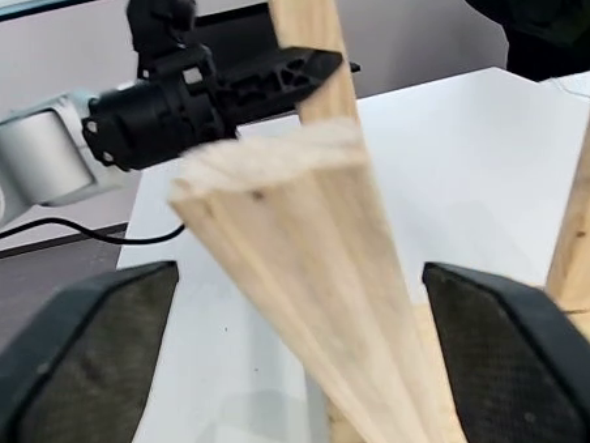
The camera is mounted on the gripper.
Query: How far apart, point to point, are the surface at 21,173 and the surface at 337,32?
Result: The distance from the surface at 21,173 to the surface at 337,32 is 7.8 inches.
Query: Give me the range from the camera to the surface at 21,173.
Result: The surface at 21,173 lies at roughly 9.0 inches from the camera.
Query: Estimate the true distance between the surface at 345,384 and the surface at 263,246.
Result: The real-world distance between the surface at 345,384 and the surface at 263,246 is approximately 3.0 inches.
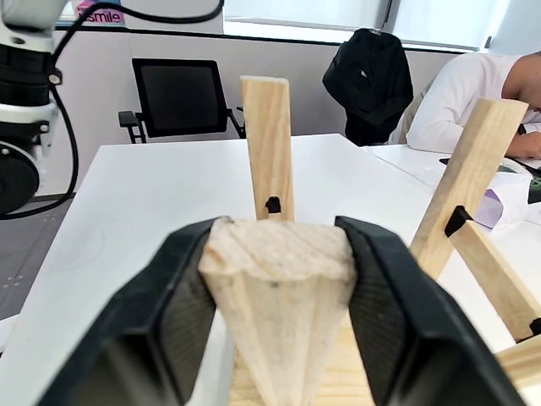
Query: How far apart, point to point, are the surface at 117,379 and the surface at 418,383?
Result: The distance from the surface at 117,379 to the surface at 418,383 is 2.5 inches.
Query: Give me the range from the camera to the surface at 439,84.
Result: The surface at 439,84 lies at roughly 32.8 inches from the camera.
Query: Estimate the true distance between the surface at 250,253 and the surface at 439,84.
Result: The real-world distance between the surface at 250,253 and the surface at 439,84 is approximately 40.5 inches.
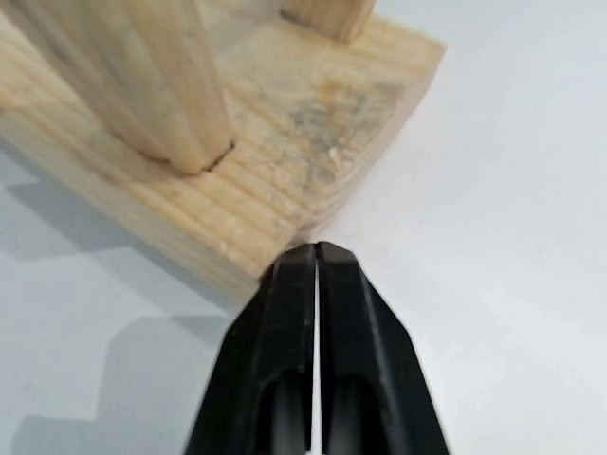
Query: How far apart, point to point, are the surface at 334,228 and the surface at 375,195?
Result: The distance from the surface at 334,228 to the surface at 375,195 is 1.0 inches.
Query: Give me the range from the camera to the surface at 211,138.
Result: The surface at 211,138 lies at roughly 3.3 inches from the camera.
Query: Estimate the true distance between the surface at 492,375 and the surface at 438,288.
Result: The real-world distance between the surface at 492,375 and the surface at 438,288 is approximately 1.4 inches.
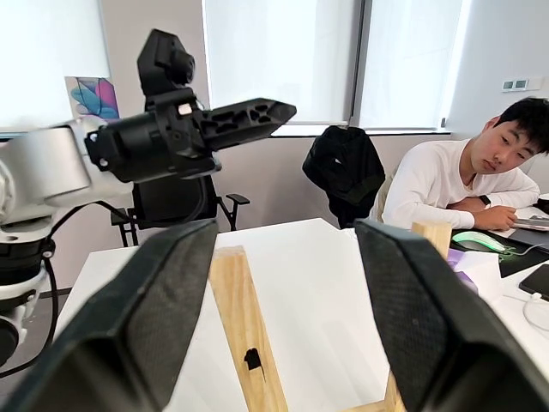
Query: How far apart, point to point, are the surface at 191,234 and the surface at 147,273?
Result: The distance from the surface at 191,234 to the surface at 147,273 is 0.7 inches.
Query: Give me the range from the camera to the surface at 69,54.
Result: The surface at 69,54 lies at roughly 52.7 inches from the camera.
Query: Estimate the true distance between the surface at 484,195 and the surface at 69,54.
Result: The real-world distance between the surface at 484,195 and the surface at 69,54 is approximately 82.1 inches.
